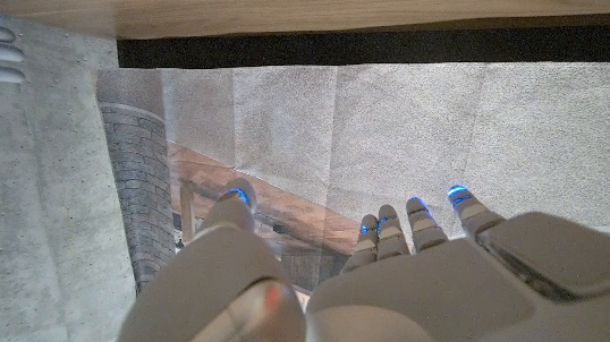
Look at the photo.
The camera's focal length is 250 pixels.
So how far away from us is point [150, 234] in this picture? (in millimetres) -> 795
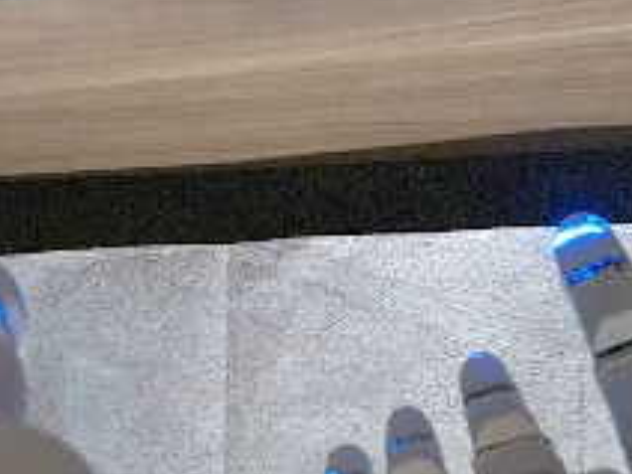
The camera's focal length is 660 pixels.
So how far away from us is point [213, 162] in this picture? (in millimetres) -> 501
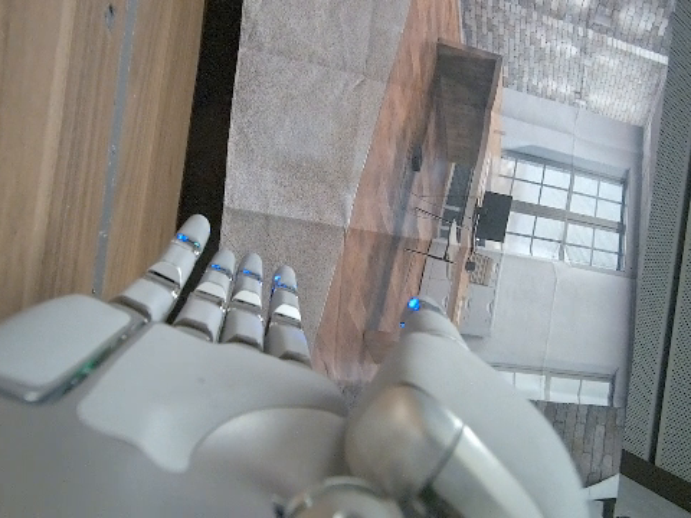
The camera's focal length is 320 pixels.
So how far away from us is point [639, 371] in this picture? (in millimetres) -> 1303
